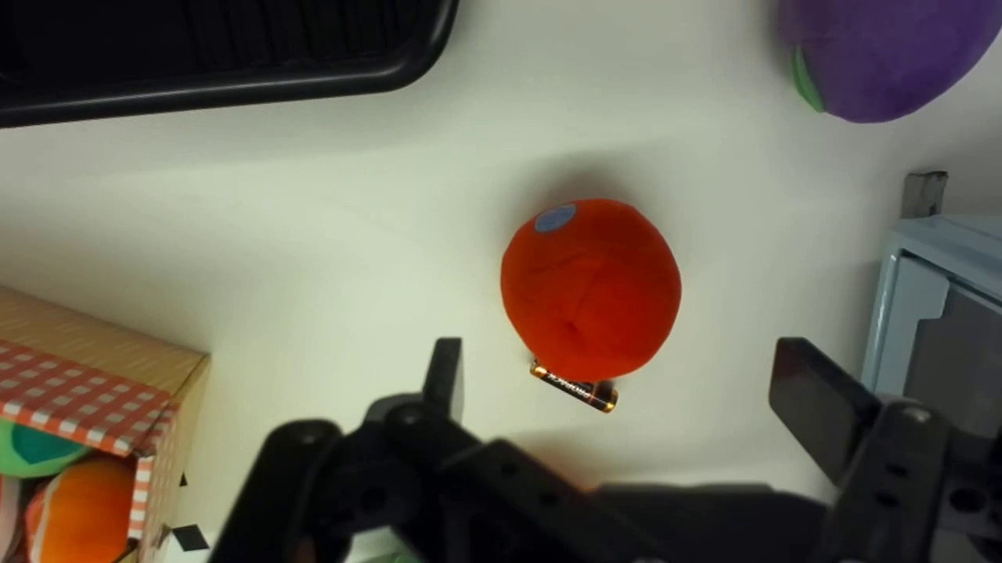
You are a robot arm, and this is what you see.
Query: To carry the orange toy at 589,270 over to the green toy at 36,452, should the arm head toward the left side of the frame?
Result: Yes
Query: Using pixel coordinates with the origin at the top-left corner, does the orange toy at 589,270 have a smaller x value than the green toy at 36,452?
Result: No
